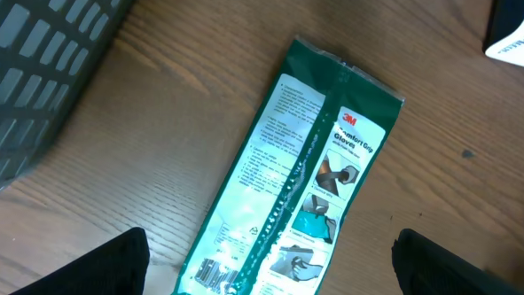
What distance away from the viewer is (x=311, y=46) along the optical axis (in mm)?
298

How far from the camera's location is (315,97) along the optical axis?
286 mm

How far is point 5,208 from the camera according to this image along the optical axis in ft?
0.990

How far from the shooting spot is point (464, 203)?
35.1cm

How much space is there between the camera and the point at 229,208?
281 mm

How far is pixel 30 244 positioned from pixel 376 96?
1.298 feet

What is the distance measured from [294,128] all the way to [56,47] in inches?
8.08

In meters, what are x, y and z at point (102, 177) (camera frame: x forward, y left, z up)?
(0.310, 0.170, -0.032)

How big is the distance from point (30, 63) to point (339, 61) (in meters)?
0.263

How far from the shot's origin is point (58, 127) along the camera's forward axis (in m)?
0.294

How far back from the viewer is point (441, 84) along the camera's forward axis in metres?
0.347

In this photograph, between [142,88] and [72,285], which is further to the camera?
[142,88]

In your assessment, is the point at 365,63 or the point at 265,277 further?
the point at 365,63

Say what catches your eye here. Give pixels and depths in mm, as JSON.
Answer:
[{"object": "green glove pack", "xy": [293, 196], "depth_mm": 281}]

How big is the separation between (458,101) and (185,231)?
0.364 metres

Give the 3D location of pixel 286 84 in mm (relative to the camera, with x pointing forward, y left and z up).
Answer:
(286, -25, 63)

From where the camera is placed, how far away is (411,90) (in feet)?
1.126

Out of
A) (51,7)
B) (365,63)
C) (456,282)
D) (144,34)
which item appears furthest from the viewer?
(365,63)
